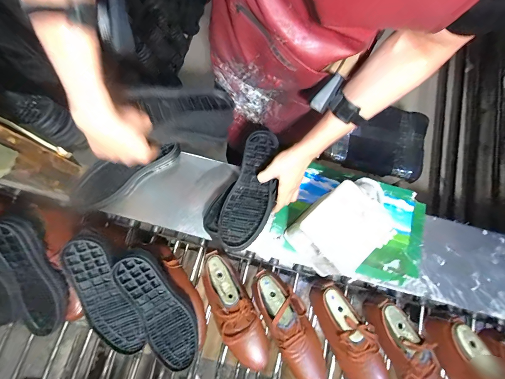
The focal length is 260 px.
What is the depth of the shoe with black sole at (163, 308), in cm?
57.0
